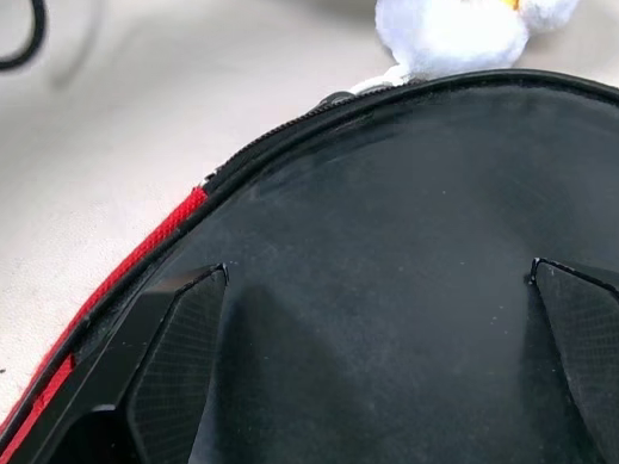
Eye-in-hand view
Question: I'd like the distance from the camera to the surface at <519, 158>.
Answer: 12.5 centimeters

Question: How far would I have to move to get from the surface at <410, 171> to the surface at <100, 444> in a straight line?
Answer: 9.5 centimeters

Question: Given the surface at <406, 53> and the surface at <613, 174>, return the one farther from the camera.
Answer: the surface at <406, 53>

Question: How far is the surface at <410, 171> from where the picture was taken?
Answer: 12.5 centimeters

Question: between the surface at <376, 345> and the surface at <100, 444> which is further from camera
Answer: the surface at <376, 345>

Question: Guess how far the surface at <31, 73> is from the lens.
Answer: 19.4 centimeters

